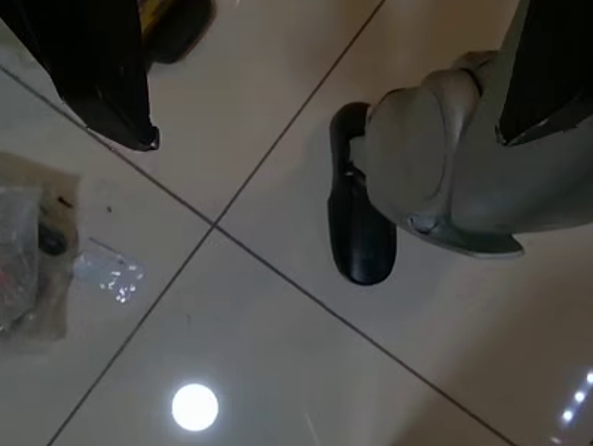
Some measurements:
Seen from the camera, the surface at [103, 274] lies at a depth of 0.593 m.
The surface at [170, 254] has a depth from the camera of 0.612 m.
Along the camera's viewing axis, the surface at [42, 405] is 0.595 m out.
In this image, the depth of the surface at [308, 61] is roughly 0.635 m.
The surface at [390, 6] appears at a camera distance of 0.637 m.
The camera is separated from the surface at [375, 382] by 0.634 m.
